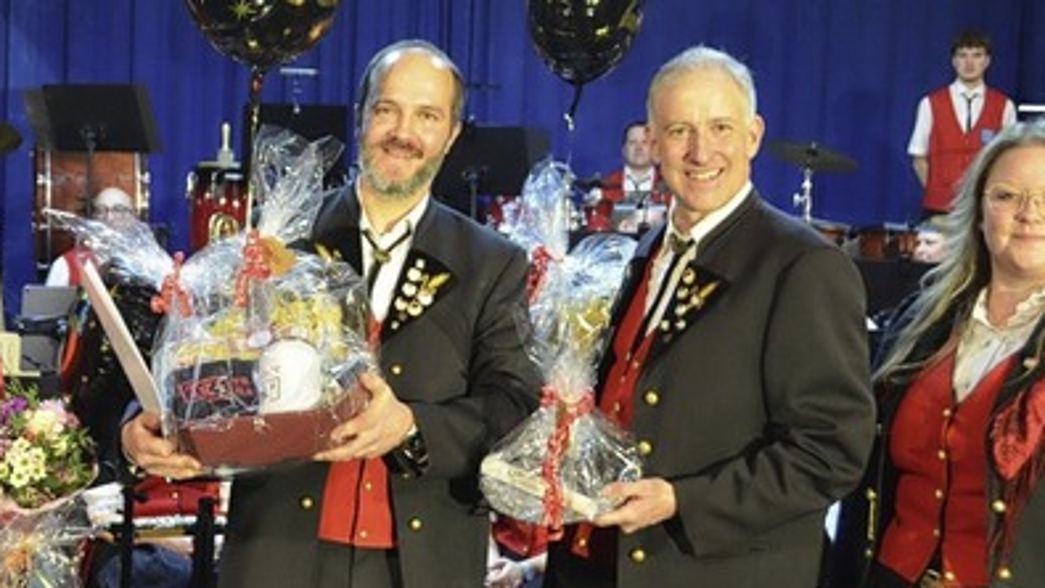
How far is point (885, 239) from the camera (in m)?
11.85
